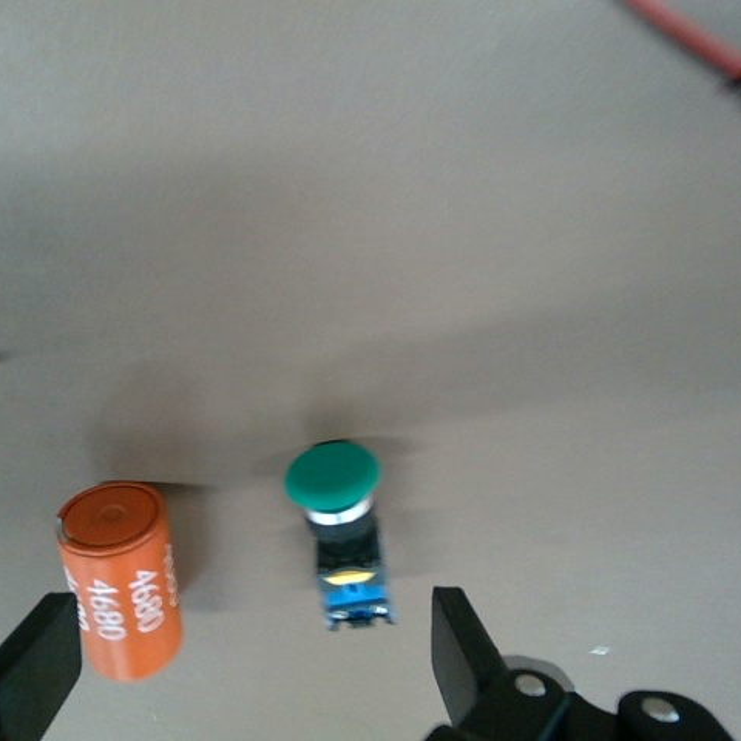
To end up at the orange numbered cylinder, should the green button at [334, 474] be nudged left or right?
left
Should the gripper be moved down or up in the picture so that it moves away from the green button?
down
